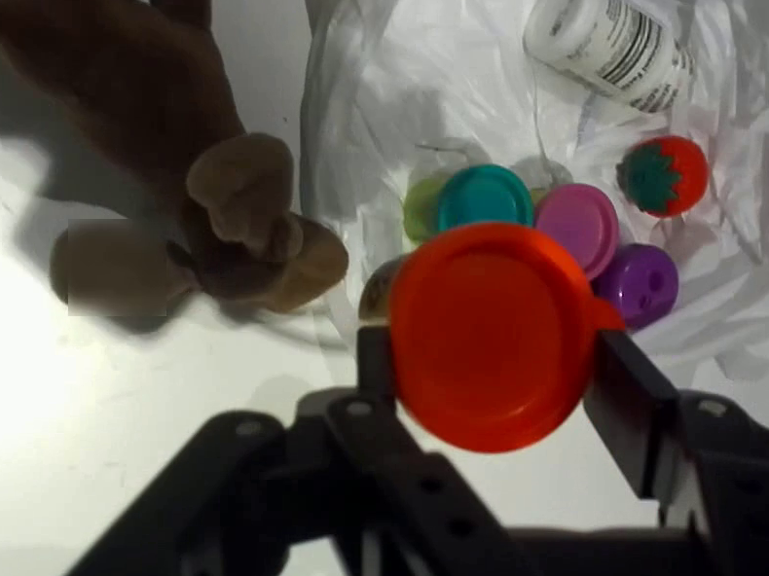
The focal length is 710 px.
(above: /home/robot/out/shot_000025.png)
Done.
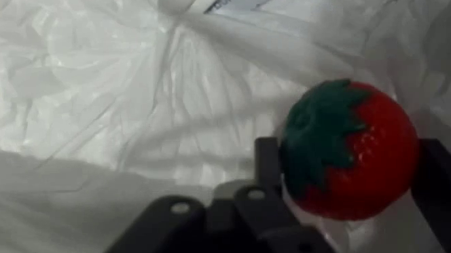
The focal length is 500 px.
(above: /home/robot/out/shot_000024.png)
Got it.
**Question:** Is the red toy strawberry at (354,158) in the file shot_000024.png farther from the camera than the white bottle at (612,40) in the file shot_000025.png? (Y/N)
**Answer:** N

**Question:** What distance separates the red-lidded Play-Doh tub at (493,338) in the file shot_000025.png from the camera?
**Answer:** 6.3 in

